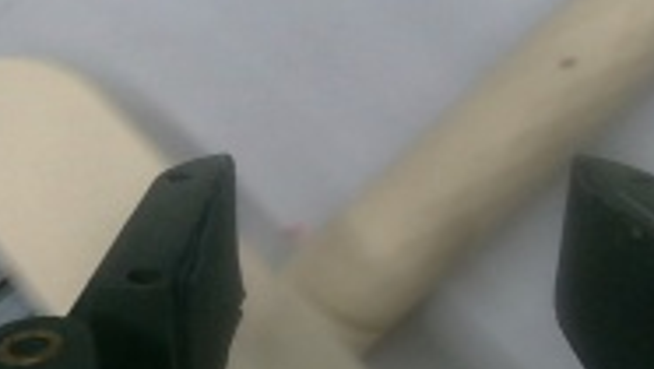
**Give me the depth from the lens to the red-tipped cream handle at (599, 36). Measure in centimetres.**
~13.9 centimetres

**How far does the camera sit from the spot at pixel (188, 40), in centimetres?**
~16.4 centimetres

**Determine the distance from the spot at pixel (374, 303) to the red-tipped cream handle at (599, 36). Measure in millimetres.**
~64 millimetres

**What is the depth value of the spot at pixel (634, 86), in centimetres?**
~14.2 centimetres

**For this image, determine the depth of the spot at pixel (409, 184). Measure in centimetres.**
~13.6 centimetres

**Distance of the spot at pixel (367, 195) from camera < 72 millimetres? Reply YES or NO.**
NO

